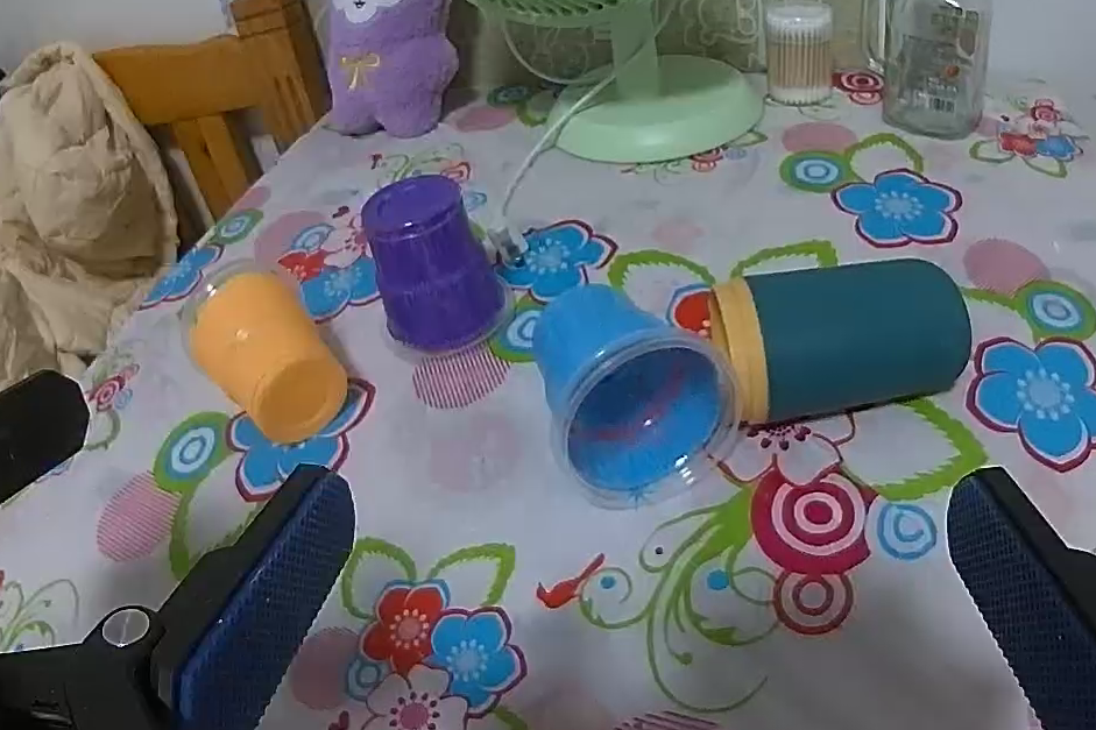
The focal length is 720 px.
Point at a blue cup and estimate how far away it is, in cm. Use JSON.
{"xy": [638, 394], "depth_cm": 31.6}
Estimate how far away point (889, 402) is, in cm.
31.1
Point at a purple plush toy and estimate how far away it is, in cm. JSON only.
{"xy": [393, 57], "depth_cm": 57.5}
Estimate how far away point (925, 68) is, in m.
0.476
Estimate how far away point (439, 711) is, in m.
0.214
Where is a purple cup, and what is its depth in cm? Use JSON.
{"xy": [444, 298], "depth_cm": 35.0}
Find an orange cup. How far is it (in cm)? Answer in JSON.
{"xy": [249, 335], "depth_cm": 30.9}
